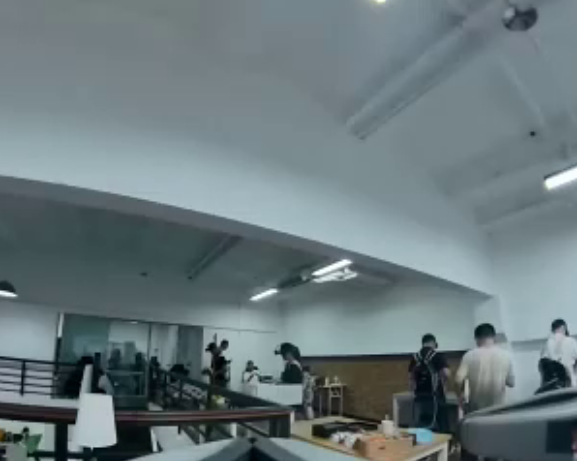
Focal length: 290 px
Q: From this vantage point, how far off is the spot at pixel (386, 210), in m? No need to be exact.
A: 2.8 m
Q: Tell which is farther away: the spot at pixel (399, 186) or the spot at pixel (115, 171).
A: the spot at pixel (399, 186)
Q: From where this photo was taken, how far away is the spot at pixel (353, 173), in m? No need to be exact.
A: 2.8 m
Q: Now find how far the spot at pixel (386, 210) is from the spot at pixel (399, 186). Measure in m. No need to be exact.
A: 0.5 m
